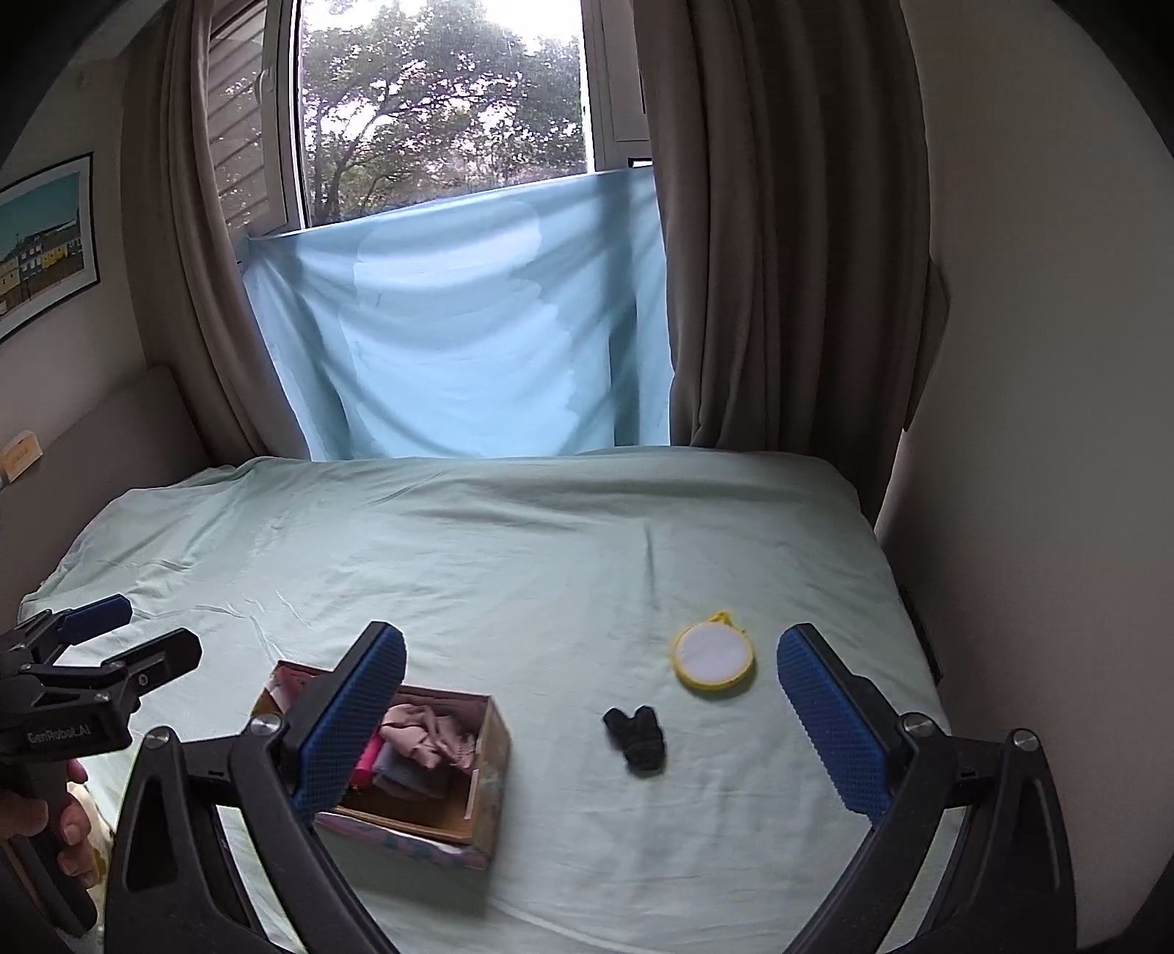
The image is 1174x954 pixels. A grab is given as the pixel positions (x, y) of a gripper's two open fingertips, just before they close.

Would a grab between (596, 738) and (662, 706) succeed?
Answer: Yes

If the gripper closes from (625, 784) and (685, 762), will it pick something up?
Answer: No

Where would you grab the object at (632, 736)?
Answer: [[612, 750], [665, 718]]

